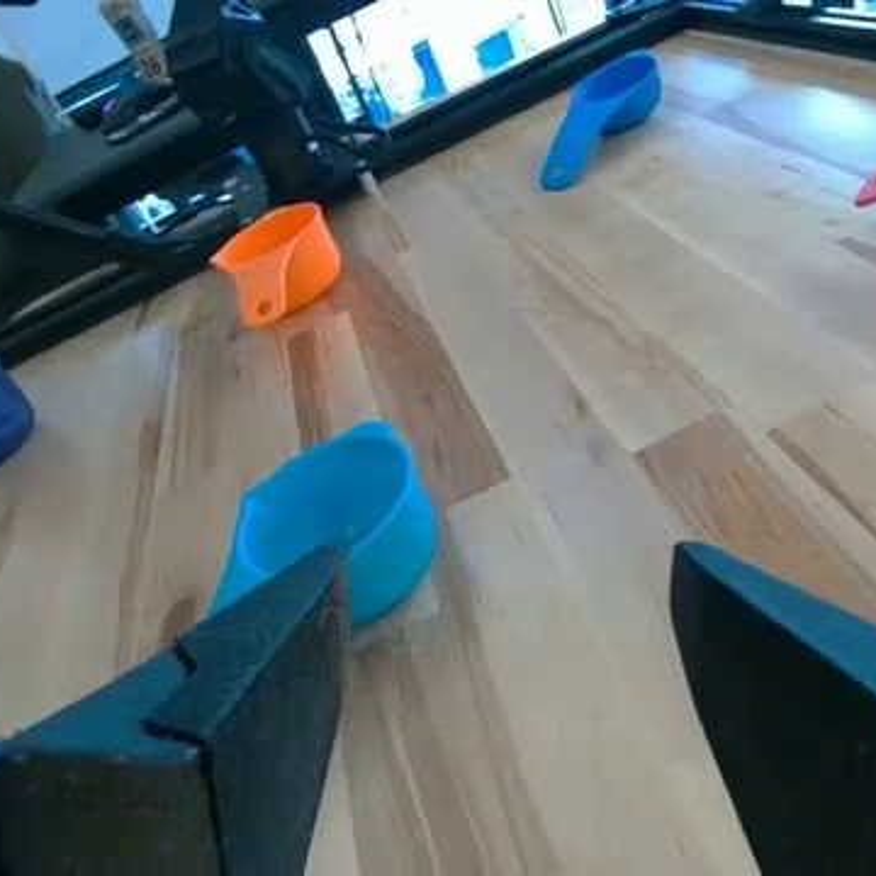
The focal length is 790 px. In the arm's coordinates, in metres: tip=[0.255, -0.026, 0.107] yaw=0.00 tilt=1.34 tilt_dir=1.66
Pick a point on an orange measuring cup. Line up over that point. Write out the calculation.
Orange measuring cup: at (281, 264)
Going straight down, the gripper lands: below the picture
Offset right in the picture ≈ -0.147 m
Offset up in the picture ≈ 0.390 m
Picture right, in the arm's axes = (cos(yaw), sin(yaw)) = (cos(0.00), sin(0.00)) = (1.000, 0.000)
Picture up, in the arm's axes = (-sin(yaw), cos(yaw)) = (0.000, 1.000)
Move = offset right × picture right + offset up × picture up = -0.147 × (1.000, 0.000) + 0.390 × (0.000, 1.000) = (-0.147, 0.390) m
Target = tip + move = (0.255, -0.026) + (-0.147, 0.390) = (0.108, 0.364) m
Distance to move = √((-0.147)² + 0.390²) = 0.417 m
Lined up already (within 0.02 m)? 0.417 ≥ 0.02, so no
